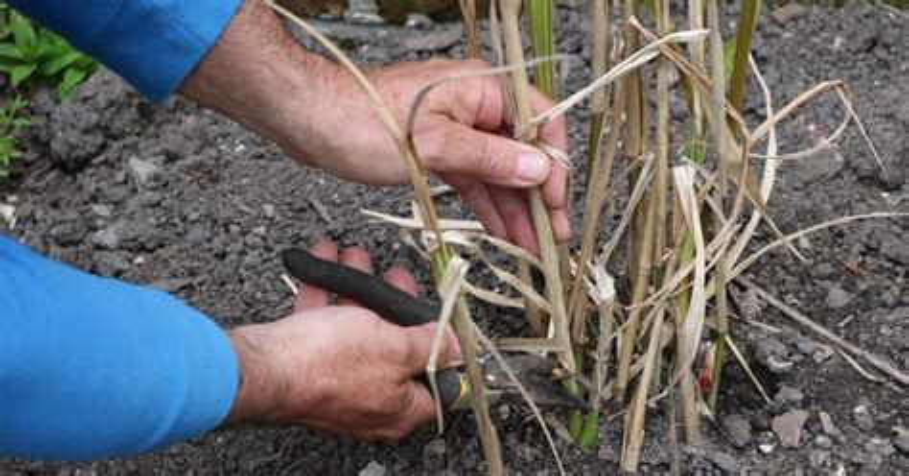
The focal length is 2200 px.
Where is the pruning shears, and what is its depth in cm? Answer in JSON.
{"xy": [428, 313], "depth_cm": 130.5}
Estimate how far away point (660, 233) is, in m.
1.279
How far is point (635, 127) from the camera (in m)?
1.266
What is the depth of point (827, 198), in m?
1.520
